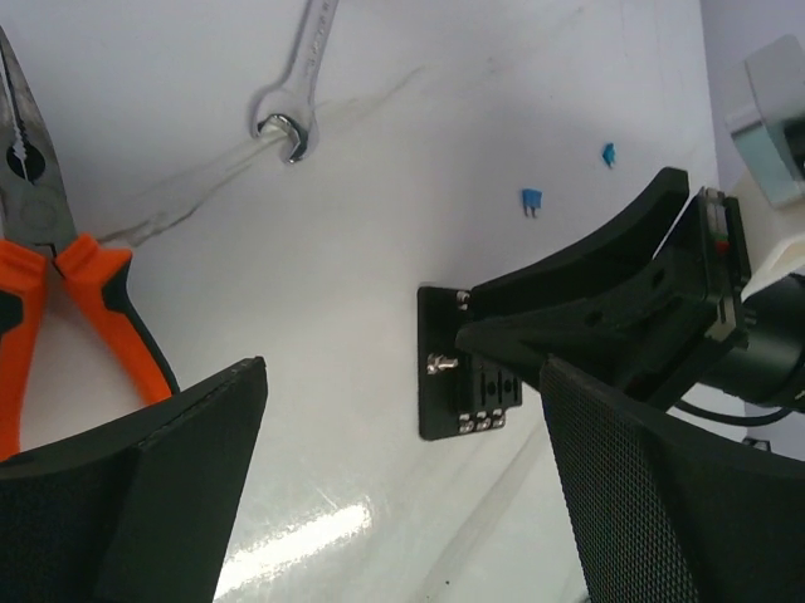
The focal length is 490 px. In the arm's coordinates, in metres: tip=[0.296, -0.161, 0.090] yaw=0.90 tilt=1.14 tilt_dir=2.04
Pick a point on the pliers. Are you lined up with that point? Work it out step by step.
Pliers: at (94, 274)
Going straight down, the gripper lands at: (259, 359)
Error right in the image ≈ -0.066 m
Error up in the image ≈ 0.028 m
Image right, in the arm's axes = (cos(yaw), sin(yaw)) = (cos(0.90), sin(0.90)) = (0.622, 0.783)
Image up, in the arm's axes = (-sin(yaw), cos(yaw)) = (-0.783, 0.622)
Move = error right × image right + error up × image up = -0.066 × (0.622, 0.783) + 0.028 × (-0.783, 0.622) = (-0.063, -0.034) m
New position = tip + move = (0.296, -0.161) + (-0.063, -0.034) = (0.233, -0.195) m
Length of the move = √((-0.063)² + (-0.034)²) = 0.072 m
Lined up (within 0.02 m)? 0.072 ≥ 0.02, so no
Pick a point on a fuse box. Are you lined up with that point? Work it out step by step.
Fuse box: at (459, 408)
Going straight down, the gripper lands at: (259, 359)
Error right in the image ≈ 0.118 m
Error up in the image ≈ -0.030 m
Image right, in the arm's axes = (cos(yaw), sin(yaw)) = (cos(0.90), sin(0.90)) = (0.622, 0.783)
Image up, in the arm's axes = (-sin(yaw), cos(yaw)) = (-0.783, 0.622)
Move = error right × image right + error up × image up = 0.118 × (0.622, 0.783) + (-0.030) × (-0.783, 0.622) = (0.097, 0.074) m
New position = tip + move = (0.296, -0.161) + (0.097, 0.074) = (0.393, -0.087) m
Length of the move = √(0.097² + 0.074²) = 0.122 m
Lined up (within 0.02 m)? 0.122 ≥ 0.02, so no
